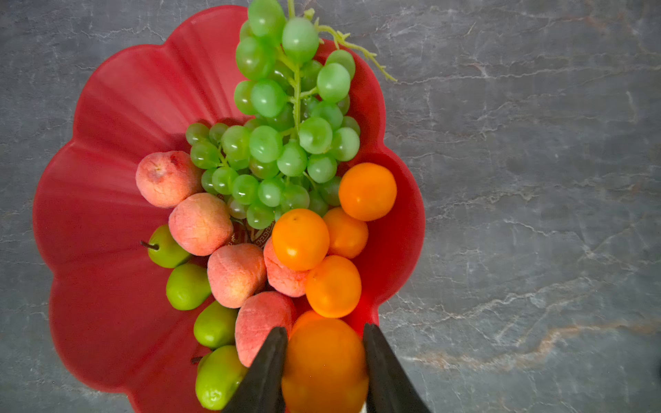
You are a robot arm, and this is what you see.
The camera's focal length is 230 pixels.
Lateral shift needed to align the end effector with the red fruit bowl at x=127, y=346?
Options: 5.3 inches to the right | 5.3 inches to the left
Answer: 5.3 inches to the left
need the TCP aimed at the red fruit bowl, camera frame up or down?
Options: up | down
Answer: down
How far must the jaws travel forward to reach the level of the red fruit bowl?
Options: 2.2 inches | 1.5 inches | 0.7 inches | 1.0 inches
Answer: 1.5 inches
